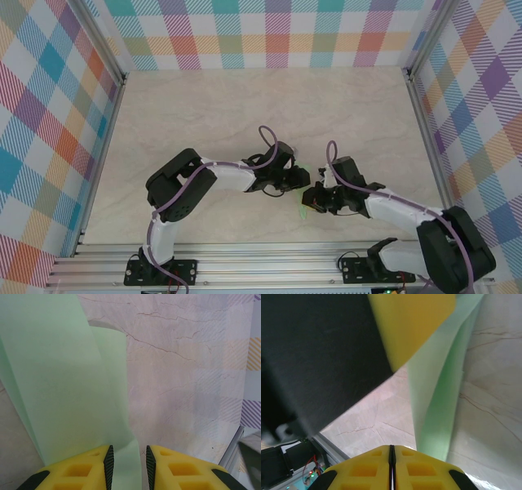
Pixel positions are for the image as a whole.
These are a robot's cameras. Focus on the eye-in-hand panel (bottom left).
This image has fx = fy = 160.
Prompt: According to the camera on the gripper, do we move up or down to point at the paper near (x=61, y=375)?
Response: up

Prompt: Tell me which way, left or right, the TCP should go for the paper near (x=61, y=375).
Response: left

